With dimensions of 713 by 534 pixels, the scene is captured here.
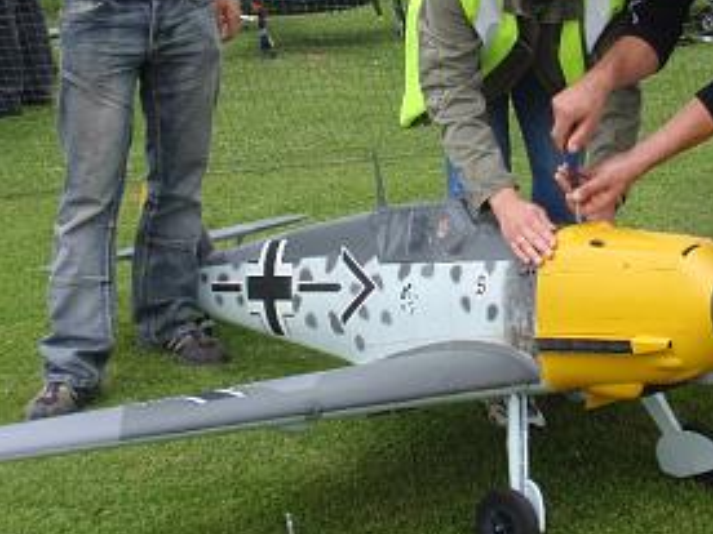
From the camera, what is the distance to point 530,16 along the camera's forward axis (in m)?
3.80

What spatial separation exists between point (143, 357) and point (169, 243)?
42 centimetres

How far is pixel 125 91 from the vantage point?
4467 mm

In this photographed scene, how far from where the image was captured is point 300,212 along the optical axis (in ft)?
21.0

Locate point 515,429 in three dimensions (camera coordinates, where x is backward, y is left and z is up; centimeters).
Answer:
(-365, -41, -41)

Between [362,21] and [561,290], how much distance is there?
8.17 meters

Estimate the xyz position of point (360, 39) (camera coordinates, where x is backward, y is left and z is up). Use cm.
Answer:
(-1070, -3, 173)

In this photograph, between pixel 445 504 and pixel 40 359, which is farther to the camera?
pixel 40 359

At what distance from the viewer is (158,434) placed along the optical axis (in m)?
3.23

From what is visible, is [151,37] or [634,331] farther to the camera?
[151,37]

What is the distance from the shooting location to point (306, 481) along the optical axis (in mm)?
4069

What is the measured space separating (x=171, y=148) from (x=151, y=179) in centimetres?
15

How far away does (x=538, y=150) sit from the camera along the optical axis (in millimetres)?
4180

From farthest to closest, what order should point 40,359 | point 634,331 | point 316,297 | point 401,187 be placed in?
point 401,187 > point 40,359 > point 316,297 > point 634,331

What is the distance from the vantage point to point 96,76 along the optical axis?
4.40 meters

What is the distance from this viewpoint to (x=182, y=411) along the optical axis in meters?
3.30

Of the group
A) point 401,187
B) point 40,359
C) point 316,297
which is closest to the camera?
point 316,297

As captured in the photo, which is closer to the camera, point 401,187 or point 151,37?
point 151,37

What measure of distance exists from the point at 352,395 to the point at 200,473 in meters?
0.89

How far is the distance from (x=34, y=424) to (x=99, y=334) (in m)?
1.34

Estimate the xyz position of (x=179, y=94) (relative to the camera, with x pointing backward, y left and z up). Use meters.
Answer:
(-4.65, 0.58, 0.57)

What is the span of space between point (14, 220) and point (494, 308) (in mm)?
3540

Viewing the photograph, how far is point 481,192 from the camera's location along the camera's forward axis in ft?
12.1
